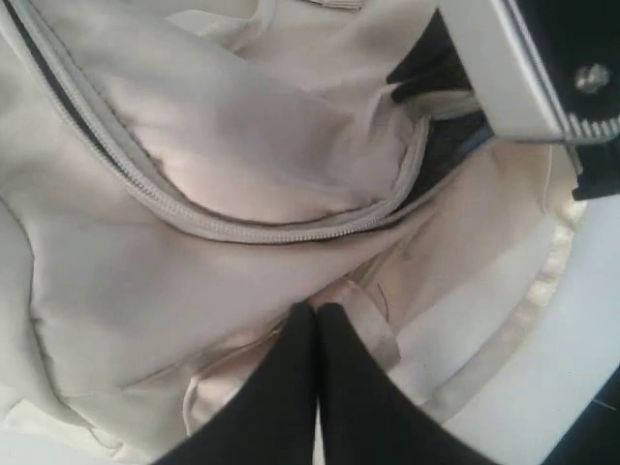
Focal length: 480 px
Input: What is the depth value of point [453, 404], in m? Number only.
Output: 0.323
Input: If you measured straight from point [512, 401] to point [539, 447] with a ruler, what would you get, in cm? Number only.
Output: 3.2
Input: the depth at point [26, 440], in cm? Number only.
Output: 28.0
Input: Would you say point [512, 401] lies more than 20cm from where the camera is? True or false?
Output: true
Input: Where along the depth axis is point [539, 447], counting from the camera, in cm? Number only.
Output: 32.2
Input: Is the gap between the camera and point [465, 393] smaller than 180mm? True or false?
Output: false
